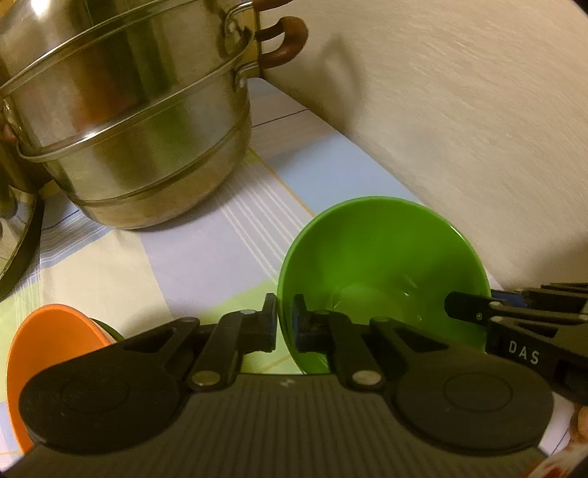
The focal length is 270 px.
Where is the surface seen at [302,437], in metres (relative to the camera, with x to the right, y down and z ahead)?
(0.003, 0.039, 0.042)

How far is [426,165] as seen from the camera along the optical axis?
0.278m

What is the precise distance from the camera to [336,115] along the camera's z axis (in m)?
0.373

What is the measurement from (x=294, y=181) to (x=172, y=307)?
0.635 ft

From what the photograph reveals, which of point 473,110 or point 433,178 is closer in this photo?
point 473,110

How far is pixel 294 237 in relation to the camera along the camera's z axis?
276 mm

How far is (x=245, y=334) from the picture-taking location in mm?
95

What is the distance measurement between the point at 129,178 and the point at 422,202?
12.28 inches

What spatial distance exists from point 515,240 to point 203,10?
1.131 feet

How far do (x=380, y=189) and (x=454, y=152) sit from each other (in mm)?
101

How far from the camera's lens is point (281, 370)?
20.6cm

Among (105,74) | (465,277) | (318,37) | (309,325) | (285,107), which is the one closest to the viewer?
(309,325)

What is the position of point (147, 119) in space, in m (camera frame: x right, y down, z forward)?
(-0.105, -0.085, 0.175)

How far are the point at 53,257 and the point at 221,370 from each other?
0.359 meters

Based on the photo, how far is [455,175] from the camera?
9.76 inches

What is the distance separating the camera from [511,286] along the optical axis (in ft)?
0.744

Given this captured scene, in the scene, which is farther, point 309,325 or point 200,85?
point 200,85

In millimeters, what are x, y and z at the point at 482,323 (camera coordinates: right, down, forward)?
(120, 56, 130)

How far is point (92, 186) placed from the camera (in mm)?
200

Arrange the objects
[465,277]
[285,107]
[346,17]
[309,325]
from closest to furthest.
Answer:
[309,325], [465,277], [346,17], [285,107]

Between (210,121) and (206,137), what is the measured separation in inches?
0.62

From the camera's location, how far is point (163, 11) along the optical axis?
0.123 meters

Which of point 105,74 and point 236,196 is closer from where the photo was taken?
point 105,74
